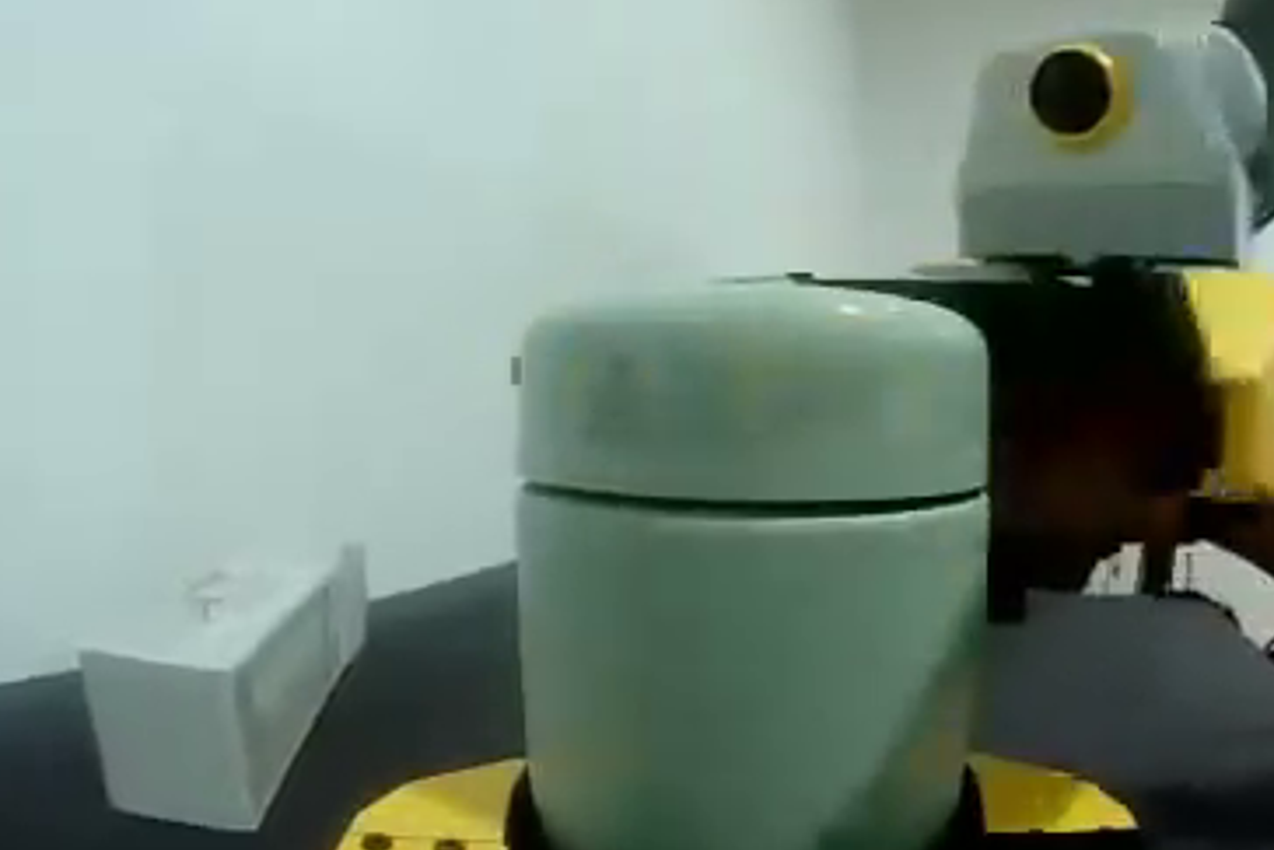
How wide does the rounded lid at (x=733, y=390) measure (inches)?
0.8

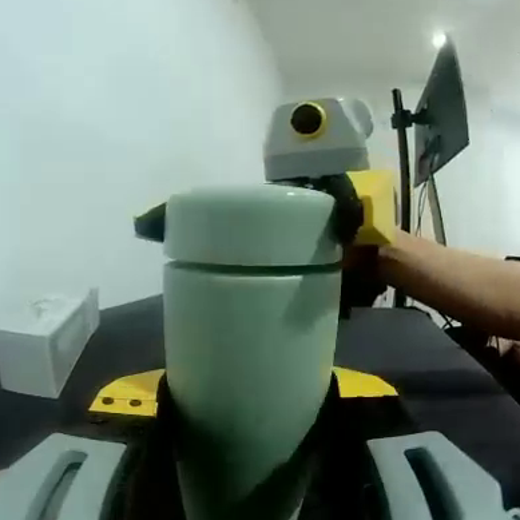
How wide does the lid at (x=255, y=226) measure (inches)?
0.8

